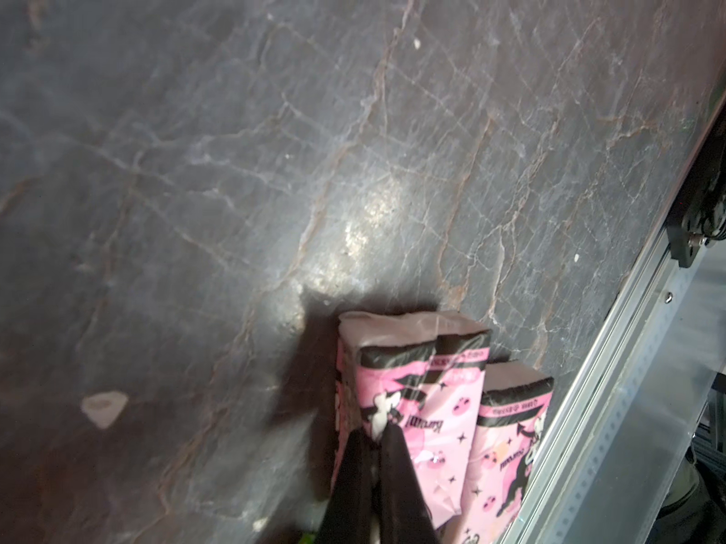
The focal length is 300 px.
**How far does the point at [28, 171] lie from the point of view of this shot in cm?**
6.1 cm

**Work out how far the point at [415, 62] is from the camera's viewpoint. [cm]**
9.6 cm

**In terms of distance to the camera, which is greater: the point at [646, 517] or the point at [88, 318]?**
the point at [646, 517]

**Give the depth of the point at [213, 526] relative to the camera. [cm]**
9.7 cm

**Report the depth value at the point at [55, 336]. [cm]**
6.8 cm

